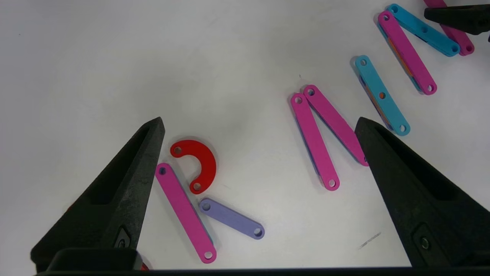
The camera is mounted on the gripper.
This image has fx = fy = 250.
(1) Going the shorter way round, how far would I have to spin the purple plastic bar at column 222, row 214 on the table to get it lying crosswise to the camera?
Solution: Approximately 28 degrees.
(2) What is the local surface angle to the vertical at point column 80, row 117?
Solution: Approximately 90 degrees.
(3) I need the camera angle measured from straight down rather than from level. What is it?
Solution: Approximately 6 degrees.
